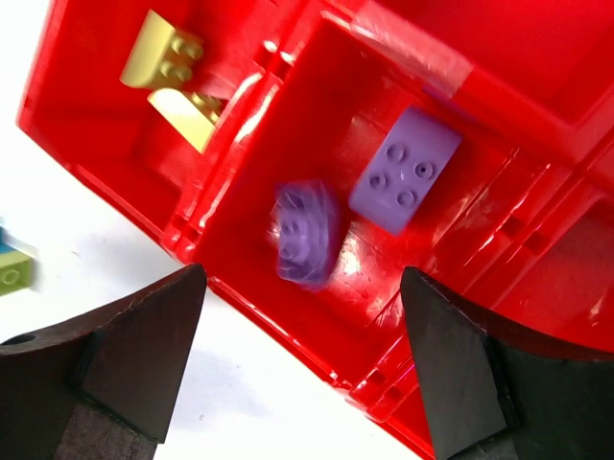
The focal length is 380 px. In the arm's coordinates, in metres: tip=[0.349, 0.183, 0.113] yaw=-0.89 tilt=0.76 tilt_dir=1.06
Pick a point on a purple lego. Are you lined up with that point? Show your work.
Purple lego: at (404, 170)
Where the gripper would land if it went straight down: (359, 231)
Error right in the picture ≈ 0.032 m
Error up in the picture ≈ 0.040 m
Picture right, in the arm's axes = (cos(yaw), sin(yaw)) = (cos(-0.89), sin(-0.89)) = (0.629, -0.777)
Picture up, in the arm's axes = (-sin(yaw), cos(yaw)) = (0.777, 0.629)
Move = error right × picture right + error up × picture up = 0.032 × (0.629, -0.777) + 0.040 × (0.777, 0.629) = (0.051, 0.000) m
New position = tip + move = (0.349, 0.183) + (0.051, 0.000) = (0.400, 0.183) m
Length of the move = √(0.051² + 0.000²) = 0.051 m
Lined up (within 0.02 m)? 0.051 ≥ 0.02, so no
